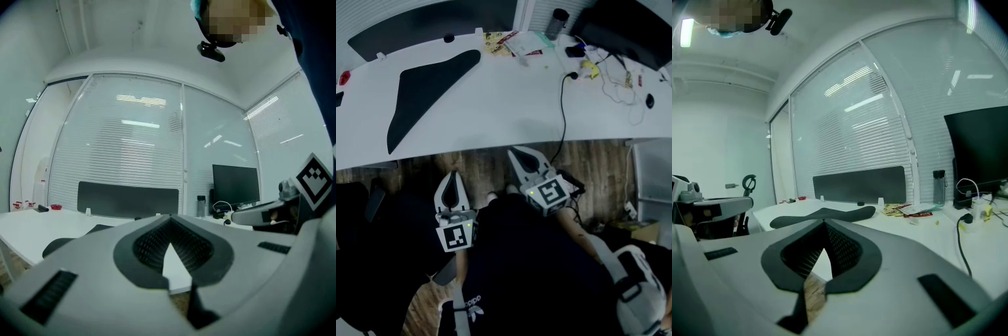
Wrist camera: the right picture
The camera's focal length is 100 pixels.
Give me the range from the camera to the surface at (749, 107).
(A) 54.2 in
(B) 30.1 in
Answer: A
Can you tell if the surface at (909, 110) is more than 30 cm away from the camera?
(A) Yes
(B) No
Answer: A
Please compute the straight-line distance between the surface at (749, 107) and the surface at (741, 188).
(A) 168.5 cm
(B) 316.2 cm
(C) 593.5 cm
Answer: A
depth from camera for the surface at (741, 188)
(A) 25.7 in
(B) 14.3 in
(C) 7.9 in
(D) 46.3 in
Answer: D
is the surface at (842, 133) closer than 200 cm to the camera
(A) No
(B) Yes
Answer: B
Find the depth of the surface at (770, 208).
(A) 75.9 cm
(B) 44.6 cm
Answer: A
